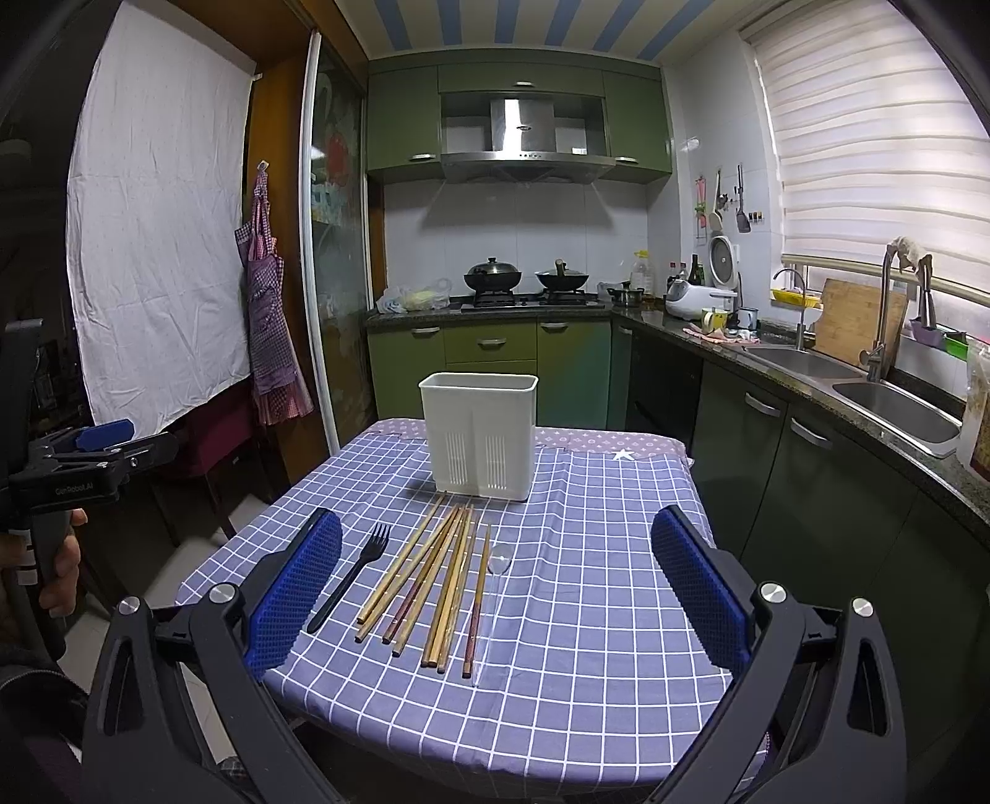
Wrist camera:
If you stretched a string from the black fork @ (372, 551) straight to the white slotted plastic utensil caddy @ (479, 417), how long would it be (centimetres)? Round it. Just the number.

21

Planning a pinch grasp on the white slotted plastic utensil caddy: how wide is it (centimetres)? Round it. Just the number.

14

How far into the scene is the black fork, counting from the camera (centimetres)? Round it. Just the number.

41

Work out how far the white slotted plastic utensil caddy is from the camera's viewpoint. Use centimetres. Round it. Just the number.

46

